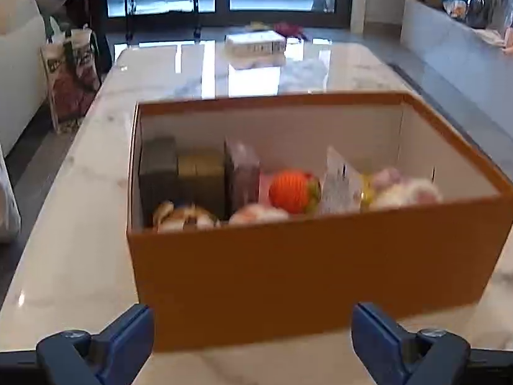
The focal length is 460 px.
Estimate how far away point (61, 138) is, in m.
1.50
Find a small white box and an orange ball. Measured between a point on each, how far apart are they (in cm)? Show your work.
Small white box: at (258, 43), depth: about 94.3 cm
Orange ball: at (292, 192), depth: about 42.2 cm
Gap in the image plane: about 32.7 cm
Depth gap = 94.3 - 42.2 = 52.1 cm
Straight-line distance = sqrt(gap in the image plane^2 + depth gap^2) = sqrt(32.7^2 + 52.1^2) = 61.5 cm
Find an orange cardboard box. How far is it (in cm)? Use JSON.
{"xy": [289, 279], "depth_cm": 31.0}
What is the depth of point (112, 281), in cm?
40.1
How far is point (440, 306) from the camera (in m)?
0.37
